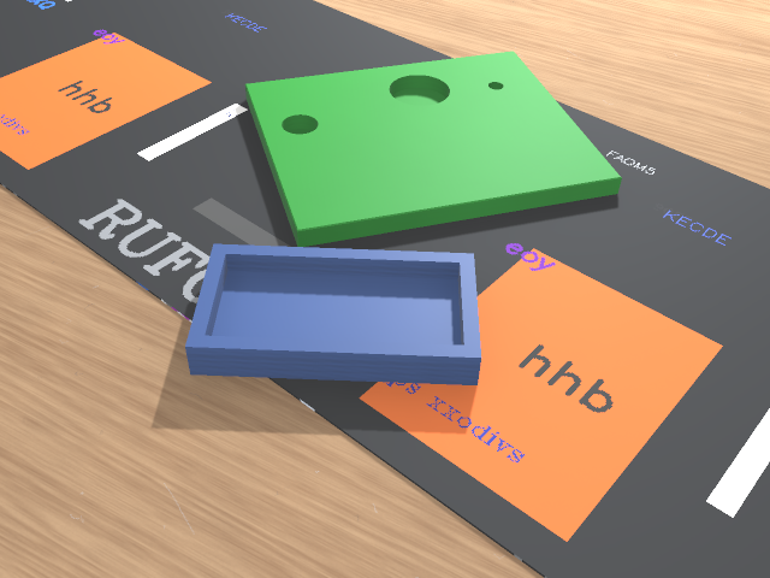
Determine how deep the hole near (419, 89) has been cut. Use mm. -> 8 mm
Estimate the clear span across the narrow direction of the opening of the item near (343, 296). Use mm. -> 44 mm
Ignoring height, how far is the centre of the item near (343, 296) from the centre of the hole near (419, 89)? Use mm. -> 165 mm
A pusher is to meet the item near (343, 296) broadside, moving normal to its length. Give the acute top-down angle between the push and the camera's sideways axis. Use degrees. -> 90°
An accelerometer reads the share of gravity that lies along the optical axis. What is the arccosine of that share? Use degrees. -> 48°
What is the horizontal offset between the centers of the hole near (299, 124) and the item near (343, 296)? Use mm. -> 129 mm
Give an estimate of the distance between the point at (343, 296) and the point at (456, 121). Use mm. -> 133 mm
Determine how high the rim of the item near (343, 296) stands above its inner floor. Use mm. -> 9 mm
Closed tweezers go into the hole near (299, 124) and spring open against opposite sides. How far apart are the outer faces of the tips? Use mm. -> 18 mm
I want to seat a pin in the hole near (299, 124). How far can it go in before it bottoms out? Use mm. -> 8 mm
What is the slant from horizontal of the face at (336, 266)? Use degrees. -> 90°
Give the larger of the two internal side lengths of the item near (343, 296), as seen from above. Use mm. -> 91 mm
